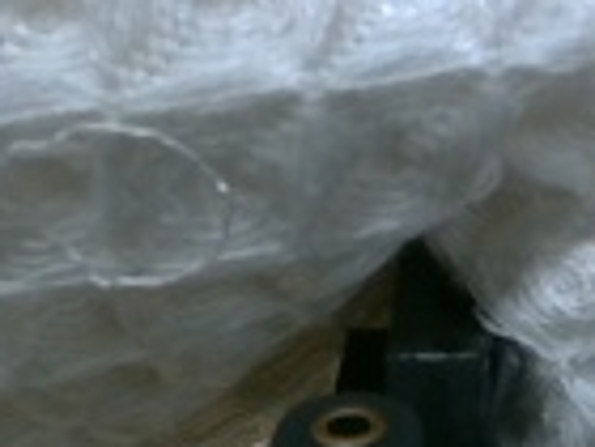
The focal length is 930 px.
[request] the depth at the spot at (303, 83), in centimeters? A rough figure will do. Format: JSON
[reply] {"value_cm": 6}
[request] Give me the depth of the white waffle-weave cloth at (125, 108). Measure in centimeters. A rough figure will do. Format: JSON
[reply] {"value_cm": 6}
[request] Quick one: depth of the spot at (223, 223), in centimeters? A rough figure will do. Format: JSON
[reply] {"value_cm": 7}
[request] How far off is the spot at (112, 19) from whoever took this picture, in centimeters? A rough figure will do. Format: JSON
[reply] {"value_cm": 6}
